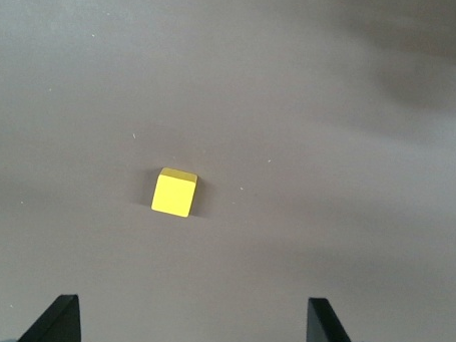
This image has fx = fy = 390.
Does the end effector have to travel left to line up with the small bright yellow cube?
yes
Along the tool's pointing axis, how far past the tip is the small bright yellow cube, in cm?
34.5
